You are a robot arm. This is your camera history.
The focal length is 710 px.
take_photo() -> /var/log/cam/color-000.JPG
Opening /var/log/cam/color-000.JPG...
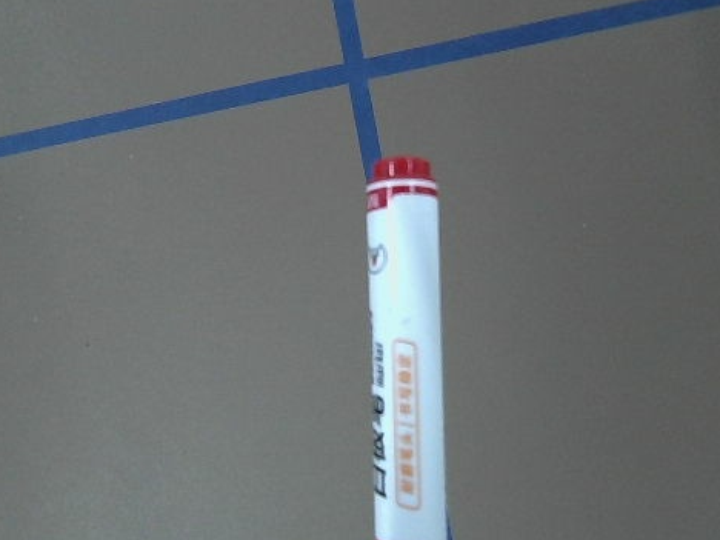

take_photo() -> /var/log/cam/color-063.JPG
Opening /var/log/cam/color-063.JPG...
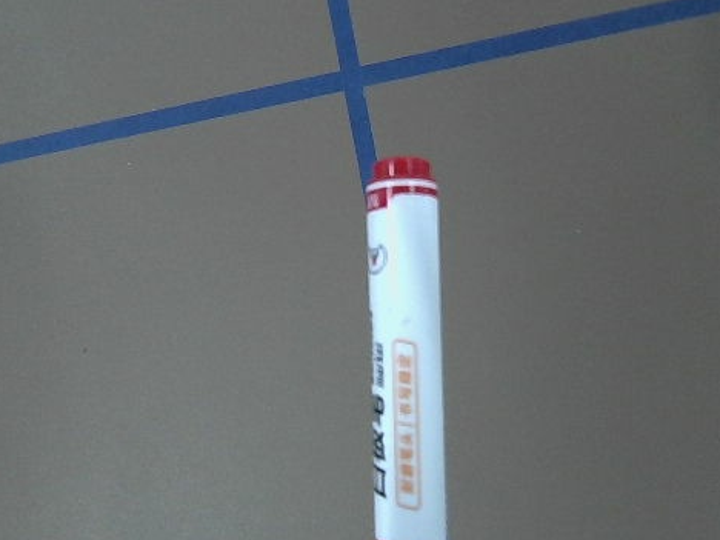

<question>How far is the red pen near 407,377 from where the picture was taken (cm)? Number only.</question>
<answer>13.7</answer>
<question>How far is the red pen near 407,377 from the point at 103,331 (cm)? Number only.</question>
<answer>30.1</answer>
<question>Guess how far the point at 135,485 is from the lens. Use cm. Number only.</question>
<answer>40.6</answer>
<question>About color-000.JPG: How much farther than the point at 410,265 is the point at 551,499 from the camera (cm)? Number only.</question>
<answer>24.0</answer>
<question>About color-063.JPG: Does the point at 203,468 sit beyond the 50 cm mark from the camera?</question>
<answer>no</answer>
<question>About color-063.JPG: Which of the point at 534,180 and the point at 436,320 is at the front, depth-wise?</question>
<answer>point at 436,320</answer>
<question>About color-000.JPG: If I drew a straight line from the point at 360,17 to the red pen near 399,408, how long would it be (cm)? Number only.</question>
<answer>26.6</answer>
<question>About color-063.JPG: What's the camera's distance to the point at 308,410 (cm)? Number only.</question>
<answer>39.1</answer>
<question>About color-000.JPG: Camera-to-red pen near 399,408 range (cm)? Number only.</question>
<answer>13.7</answer>
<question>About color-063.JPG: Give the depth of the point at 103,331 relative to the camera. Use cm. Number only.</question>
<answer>39.7</answer>
